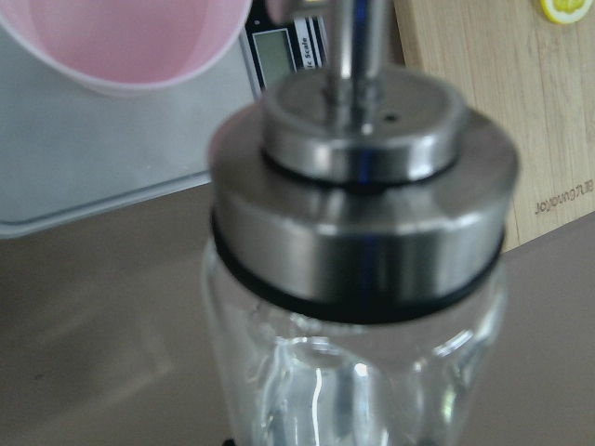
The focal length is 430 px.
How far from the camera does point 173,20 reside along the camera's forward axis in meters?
0.198

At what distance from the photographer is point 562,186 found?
35.1 centimetres

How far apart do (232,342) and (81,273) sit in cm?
10.0

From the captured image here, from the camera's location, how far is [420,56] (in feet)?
0.930

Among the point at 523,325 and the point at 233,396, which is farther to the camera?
the point at 523,325

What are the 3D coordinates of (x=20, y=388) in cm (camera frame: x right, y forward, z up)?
(-15.1, 23.3, -9.1)

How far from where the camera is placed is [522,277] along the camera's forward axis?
370 millimetres

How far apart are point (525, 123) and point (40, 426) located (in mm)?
379

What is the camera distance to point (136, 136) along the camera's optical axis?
204mm

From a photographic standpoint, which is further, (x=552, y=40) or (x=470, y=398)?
(x=470, y=398)

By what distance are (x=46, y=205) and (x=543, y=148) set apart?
1.120ft

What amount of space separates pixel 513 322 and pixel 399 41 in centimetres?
25.5

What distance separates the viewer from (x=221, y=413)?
0.280 metres

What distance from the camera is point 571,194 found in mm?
356

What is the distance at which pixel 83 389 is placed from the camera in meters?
0.245

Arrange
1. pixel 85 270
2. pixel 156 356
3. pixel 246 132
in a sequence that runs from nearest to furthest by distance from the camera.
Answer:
1. pixel 85 270
2. pixel 156 356
3. pixel 246 132

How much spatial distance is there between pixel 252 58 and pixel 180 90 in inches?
1.62

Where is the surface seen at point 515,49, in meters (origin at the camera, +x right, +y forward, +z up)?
(0.158, 0.313, 0.126)

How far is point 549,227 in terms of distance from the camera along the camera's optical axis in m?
0.351

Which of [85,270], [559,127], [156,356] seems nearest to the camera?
[85,270]

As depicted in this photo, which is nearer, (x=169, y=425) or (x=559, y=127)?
(x=169, y=425)

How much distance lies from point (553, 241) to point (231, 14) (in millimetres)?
352

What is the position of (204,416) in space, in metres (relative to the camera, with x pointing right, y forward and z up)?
(-0.061, 0.276, -0.125)
